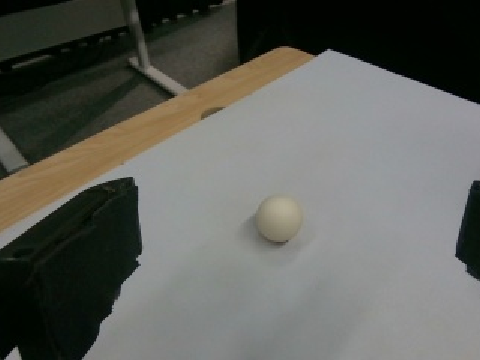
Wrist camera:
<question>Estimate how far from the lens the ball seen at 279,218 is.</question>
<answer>Estimated at 26.2 cm.</answer>
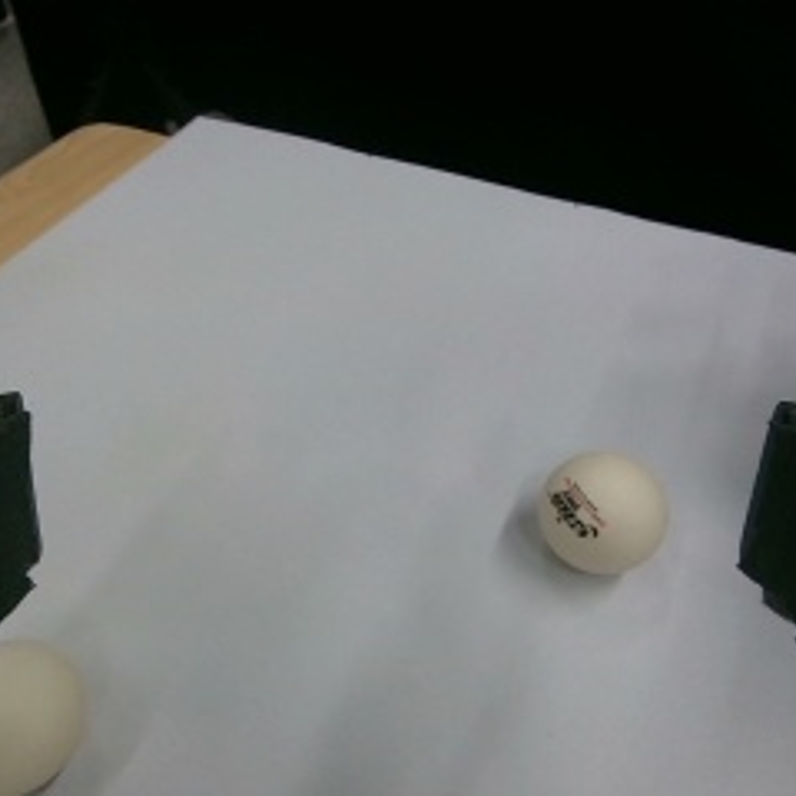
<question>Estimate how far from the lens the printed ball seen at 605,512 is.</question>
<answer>Estimated at 21.6 cm.</answer>
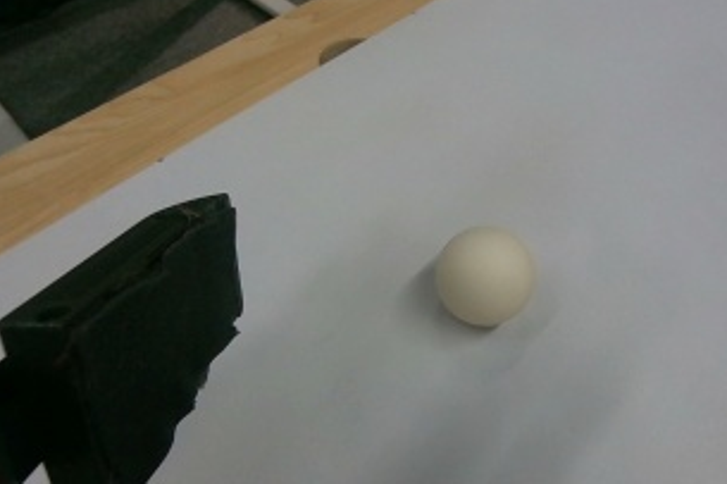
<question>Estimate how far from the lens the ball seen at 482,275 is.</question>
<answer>Estimated at 19.3 cm.</answer>
